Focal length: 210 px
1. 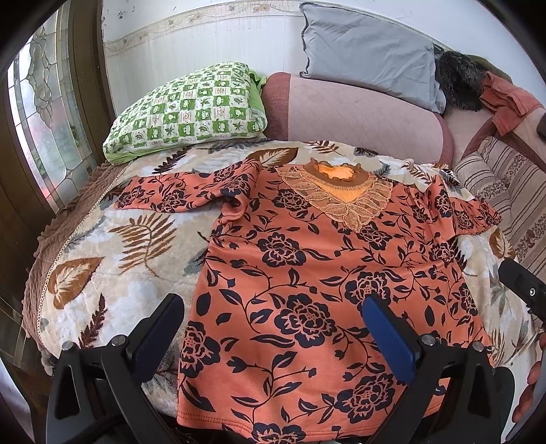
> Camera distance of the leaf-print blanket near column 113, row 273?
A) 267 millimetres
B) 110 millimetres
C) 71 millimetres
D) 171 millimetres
A)
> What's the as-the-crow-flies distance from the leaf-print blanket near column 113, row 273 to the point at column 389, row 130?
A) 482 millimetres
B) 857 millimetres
B)
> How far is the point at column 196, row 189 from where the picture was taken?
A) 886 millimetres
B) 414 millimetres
B)
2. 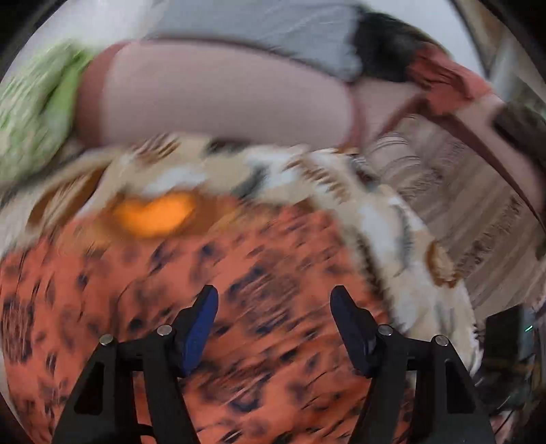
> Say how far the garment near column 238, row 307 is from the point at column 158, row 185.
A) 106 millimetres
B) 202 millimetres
B)
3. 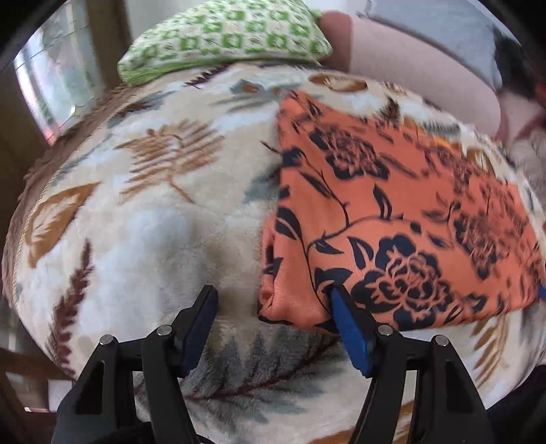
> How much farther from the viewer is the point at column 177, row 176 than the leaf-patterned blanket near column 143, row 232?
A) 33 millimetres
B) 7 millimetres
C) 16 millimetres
A)
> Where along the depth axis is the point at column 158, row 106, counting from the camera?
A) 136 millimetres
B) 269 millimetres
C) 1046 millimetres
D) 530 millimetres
B)
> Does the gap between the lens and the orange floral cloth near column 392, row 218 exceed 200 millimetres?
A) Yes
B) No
B)
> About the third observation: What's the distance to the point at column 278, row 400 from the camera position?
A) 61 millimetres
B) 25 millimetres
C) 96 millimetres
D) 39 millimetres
C)
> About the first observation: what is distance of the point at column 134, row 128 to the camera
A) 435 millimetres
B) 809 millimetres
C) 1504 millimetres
A)
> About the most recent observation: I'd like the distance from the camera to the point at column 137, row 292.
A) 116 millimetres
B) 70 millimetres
A)
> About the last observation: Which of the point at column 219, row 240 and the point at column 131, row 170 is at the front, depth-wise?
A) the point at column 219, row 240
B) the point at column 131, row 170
A)
